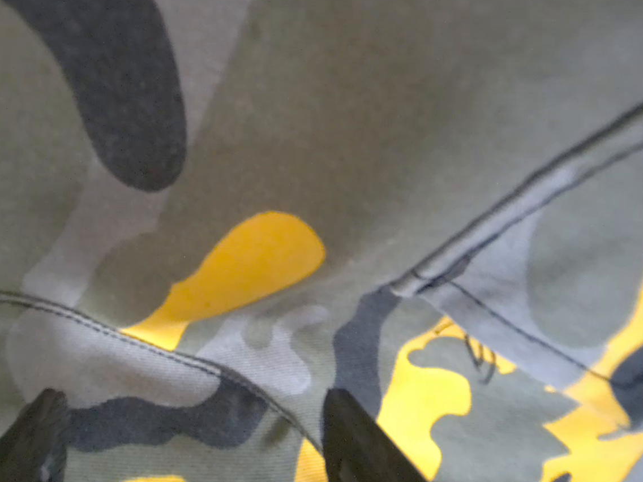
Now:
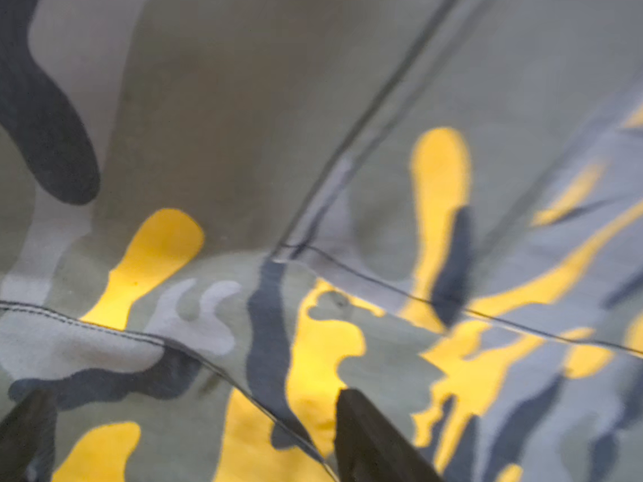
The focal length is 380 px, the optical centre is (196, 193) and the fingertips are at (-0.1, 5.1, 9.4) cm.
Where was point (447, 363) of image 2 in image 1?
[575, 440]
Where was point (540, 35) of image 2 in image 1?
out of view
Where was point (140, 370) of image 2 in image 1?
[188, 406]
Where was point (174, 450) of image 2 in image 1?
out of view
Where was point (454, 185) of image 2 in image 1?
out of view
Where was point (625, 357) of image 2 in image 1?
out of view
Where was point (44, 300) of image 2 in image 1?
[76, 302]
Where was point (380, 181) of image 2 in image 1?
[603, 208]
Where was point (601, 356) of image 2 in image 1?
out of view
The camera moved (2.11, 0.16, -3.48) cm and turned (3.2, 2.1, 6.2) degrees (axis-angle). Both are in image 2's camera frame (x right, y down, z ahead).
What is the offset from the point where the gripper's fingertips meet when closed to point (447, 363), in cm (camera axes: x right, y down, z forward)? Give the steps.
In image 1: (575, 440)
Lens distortion: small
Corrected for the turn = (575, 440) rotated by (-3.2, -2.1, -6.2) degrees = (586, 419)
Shift in x = 586 − 447 = 139 px
Pixels from centre = 586 − 196 = 390 px
Depth = (focal length × move right − pixels from centre × move ahead) / shift = (380 × 2.11 − 390 × (-3.48)) / 139 = (801.8 − (-1357.2)) / 139 = 2159 / 139 = 15.5 cm
Right of the camera ≈ 10.3 cm
Down from the camera ≈ 6.5 cm
Offset = (right, down, depth) − fingertips = (10.3, 6.5, 15.5) − (-0.1, 5.1, 9.4) = (10.4, 1.4, 6.1) cm
If I closed now, would that point be between the fingertips? no
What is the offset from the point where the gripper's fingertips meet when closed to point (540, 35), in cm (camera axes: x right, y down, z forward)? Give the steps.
In image 1: out of view, so can't triangulate
Depth by eye ≈ 8.5 cm
Right of the camera ≈ 7.7 cm
Down from the camera ≈ -3.3 cm
Offset = (right, down, depth) − fingertips = (7.7, -3.3, 8.5) − (-0.1, 5.1, 9.4) = (7.8, -8.4, -0.9) cm
If I closed now, would that point be between the fingertips? no
